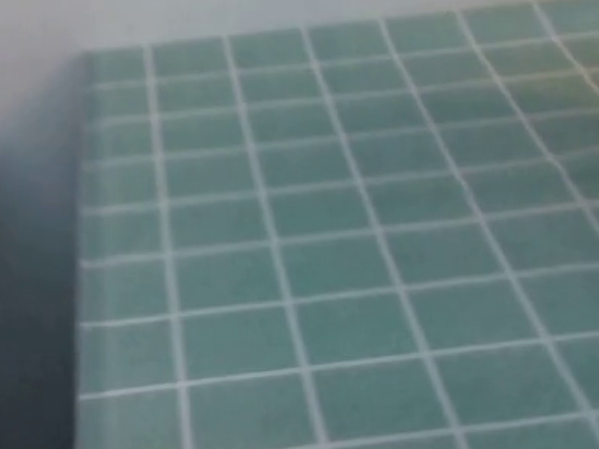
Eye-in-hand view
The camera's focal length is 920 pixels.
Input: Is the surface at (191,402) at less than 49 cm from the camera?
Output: Yes
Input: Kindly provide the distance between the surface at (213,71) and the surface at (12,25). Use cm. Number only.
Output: 13.1
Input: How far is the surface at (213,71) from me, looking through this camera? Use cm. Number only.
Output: 54.8
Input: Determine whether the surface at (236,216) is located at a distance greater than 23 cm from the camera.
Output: Yes
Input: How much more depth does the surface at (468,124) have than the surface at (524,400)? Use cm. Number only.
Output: 15.0
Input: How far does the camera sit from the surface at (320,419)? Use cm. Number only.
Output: 34.1
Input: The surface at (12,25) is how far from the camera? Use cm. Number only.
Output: 57.4
